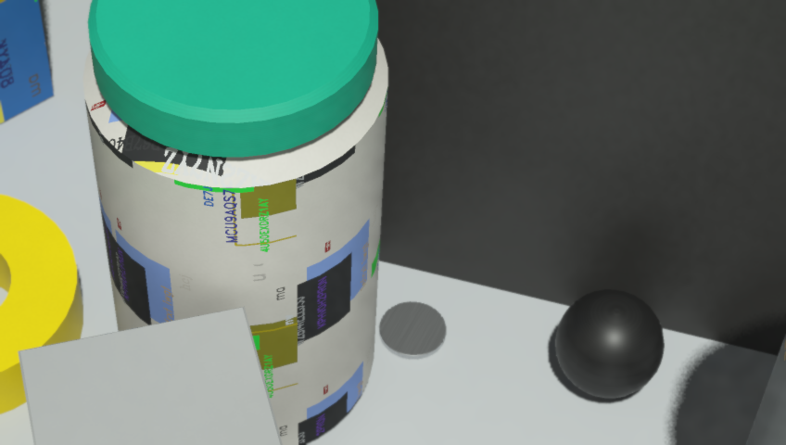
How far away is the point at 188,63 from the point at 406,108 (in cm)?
10.0

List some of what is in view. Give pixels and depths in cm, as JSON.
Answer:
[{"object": "ball", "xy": [609, 343], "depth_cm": 46.9}, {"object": "jar", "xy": [247, 180], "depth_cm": 38.3}]

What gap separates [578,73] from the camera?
1.441ft

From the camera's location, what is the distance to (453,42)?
0.443 m

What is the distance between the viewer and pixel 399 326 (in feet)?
1.645

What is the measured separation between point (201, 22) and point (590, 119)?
4.52 inches

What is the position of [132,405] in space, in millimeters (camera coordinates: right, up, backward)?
(-59, -41, -391)

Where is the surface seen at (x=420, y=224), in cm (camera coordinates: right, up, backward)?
(0.8, -0.1, -50.1)

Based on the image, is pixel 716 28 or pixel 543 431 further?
pixel 543 431

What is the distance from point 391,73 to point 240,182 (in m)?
0.087

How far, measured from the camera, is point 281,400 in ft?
1.478

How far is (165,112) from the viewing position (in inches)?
14.64

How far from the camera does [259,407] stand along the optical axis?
392mm

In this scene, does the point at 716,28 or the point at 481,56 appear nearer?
the point at 716,28

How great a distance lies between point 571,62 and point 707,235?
0.227 ft

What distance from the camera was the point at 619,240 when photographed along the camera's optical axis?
1.585 feet

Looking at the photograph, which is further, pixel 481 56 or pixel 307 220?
pixel 481 56

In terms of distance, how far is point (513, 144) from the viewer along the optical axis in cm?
46.5
